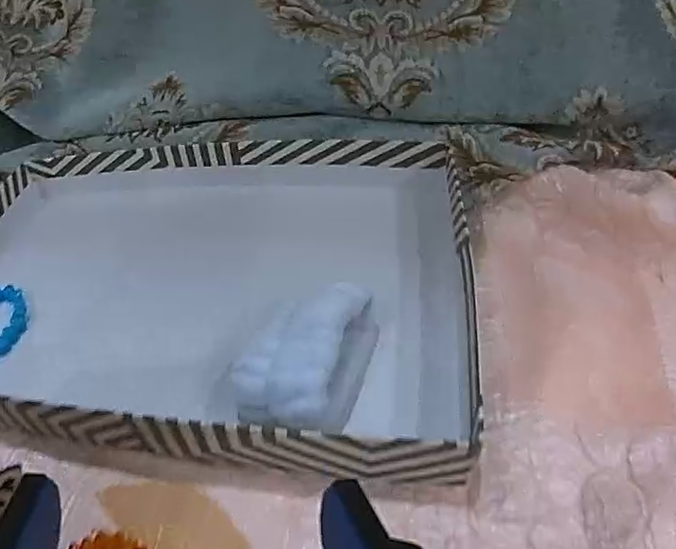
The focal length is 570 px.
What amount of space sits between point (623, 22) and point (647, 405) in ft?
0.896

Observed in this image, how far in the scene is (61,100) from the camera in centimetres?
43.8

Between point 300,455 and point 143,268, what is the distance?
0.179 metres

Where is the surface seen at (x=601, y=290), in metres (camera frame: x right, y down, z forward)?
(0.162, 0.005, 0.321)

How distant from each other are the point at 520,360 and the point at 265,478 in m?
0.141

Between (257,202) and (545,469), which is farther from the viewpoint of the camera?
(257,202)

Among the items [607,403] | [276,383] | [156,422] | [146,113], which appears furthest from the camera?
[146,113]

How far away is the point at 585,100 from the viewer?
0.389 m

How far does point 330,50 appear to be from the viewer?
1.315 feet

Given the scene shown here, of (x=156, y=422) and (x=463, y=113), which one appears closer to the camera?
(x=156, y=422)

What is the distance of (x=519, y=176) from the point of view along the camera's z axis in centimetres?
37.1

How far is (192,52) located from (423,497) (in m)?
0.358

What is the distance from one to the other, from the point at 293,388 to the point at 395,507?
0.067m

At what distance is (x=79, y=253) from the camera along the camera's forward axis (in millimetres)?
360

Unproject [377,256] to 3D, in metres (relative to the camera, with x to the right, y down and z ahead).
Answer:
(0.024, -0.011, 0.345)

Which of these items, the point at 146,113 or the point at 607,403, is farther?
the point at 146,113

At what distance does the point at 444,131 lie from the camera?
41.2cm

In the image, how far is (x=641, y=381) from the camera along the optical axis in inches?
10.68

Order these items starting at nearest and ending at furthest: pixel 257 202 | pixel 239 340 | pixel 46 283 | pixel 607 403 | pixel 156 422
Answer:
pixel 156 422 < pixel 607 403 < pixel 239 340 < pixel 46 283 < pixel 257 202

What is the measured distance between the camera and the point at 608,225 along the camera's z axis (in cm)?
34.8

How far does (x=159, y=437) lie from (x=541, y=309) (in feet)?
0.703

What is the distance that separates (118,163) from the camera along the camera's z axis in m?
0.403

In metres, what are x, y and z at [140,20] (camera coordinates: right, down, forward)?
(-0.146, -0.209, 0.410)
